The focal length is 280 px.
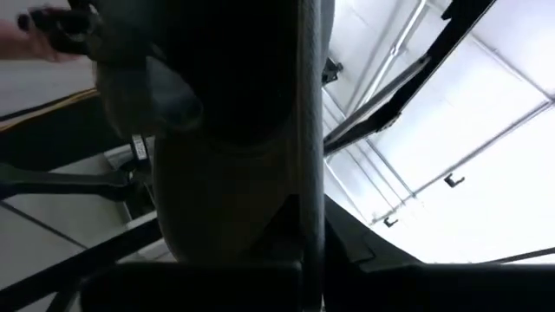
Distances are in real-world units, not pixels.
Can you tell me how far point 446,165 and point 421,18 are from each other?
125.6 centimetres

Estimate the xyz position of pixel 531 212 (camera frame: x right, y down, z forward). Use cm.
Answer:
(184.0, 39.9, 201.8)

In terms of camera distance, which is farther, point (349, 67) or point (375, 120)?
point (349, 67)

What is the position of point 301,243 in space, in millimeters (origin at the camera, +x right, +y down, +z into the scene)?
(5, 21, 68)

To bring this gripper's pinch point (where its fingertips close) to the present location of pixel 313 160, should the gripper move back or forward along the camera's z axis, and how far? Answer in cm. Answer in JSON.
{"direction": "back", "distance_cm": 3.4}

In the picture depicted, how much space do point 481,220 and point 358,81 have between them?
5.755ft

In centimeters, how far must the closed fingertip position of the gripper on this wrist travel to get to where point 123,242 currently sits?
53.5

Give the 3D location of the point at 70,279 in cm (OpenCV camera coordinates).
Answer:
(-36.3, 21.2, 48.2)

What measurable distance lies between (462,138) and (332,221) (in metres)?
2.637

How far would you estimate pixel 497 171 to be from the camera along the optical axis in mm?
2127

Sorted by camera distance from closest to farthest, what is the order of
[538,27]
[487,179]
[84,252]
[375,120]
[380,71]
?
[84,252] < [375,120] < [538,27] < [487,179] < [380,71]

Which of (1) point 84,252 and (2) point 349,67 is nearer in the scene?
(1) point 84,252

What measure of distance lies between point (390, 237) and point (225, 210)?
3.646 meters

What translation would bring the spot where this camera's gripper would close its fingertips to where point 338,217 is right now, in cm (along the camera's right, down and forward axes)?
(0.7, -0.1, -2.7)

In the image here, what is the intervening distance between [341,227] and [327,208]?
0.047ft

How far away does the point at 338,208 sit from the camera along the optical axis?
0.090m

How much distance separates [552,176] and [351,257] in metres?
2.538

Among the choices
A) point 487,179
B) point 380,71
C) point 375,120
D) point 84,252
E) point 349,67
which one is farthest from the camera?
point 349,67

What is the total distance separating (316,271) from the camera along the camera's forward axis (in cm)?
7.1

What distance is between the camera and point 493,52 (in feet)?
6.150

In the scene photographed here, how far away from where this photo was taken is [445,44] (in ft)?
1.829

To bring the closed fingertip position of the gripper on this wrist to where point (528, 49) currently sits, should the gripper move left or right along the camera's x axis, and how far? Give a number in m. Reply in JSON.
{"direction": "right", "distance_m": 1.540}

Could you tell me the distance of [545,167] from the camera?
1858 millimetres

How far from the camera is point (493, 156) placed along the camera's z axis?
211.0 centimetres

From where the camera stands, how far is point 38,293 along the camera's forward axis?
18.31 inches

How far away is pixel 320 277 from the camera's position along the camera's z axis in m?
0.071
